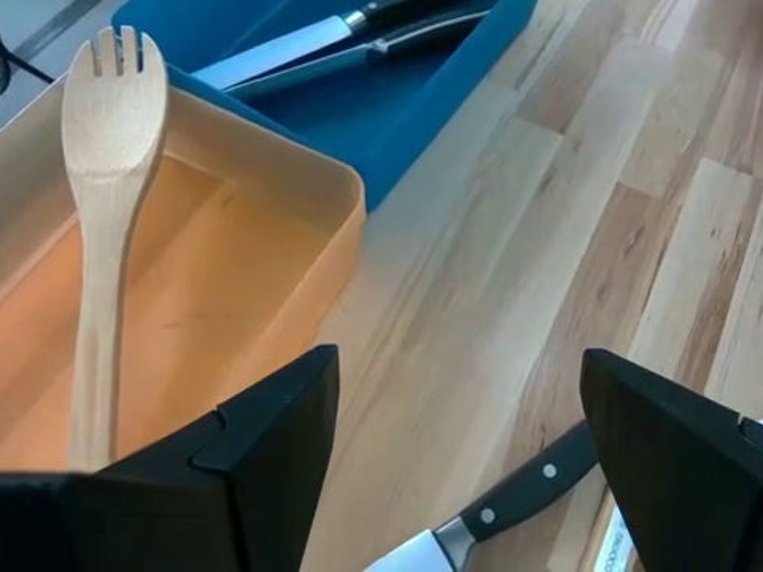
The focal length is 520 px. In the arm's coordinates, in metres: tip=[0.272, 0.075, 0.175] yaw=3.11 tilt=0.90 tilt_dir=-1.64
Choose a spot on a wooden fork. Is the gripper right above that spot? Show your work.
Wooden fork: at (104, 223)
Where the gripper would land: (422, 508)
Error right in the image ~ -0.161 m
Error up in the image ~ 0.121 m
Image right, in the arm's axes = (cos(yaw), sin(yaw)) = (cos(3.11), sin(3.11)) = (-1.000, 0.032)
Image up, in the arm's axes = (-sin(yaw), cos(yaw)) = (-0.032, -1.000)
Move = error right * image right + error up * image up = -0.161 * (-1.000, 0.032) + 0.121 * (-0.032, -1.000) = (0.157, -0.126) m
New position = tip + move = (0.272, 0.075) + (0.157, -0.126) = (0.429, -0.051) m
Distance to move = sqrt(0.157**2 + (-0.126)**2) = 0.201 m
Lined up (within 0.02 m)? 0.201 >= 0.02, so no
